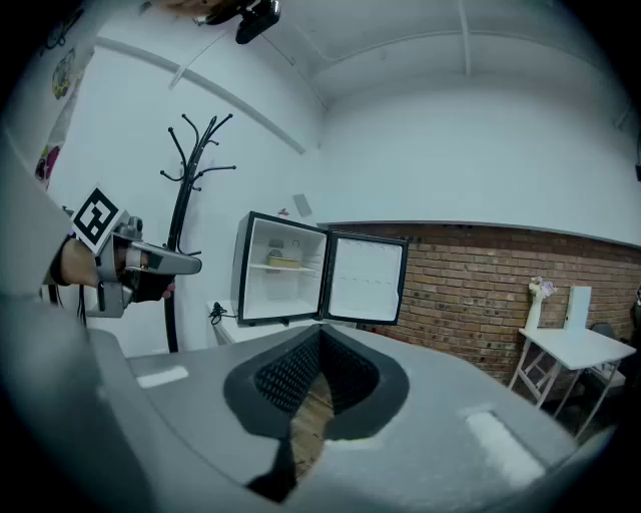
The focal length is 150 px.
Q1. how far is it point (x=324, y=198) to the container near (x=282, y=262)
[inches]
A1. 34.8

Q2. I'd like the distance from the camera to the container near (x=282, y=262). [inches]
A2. 27.3

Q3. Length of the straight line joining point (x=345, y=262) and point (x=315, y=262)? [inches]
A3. 6.4

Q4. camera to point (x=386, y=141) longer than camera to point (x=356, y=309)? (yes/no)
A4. Yes.

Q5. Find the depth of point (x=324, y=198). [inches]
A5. 53.5

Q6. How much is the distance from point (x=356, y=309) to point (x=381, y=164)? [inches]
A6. 43.1

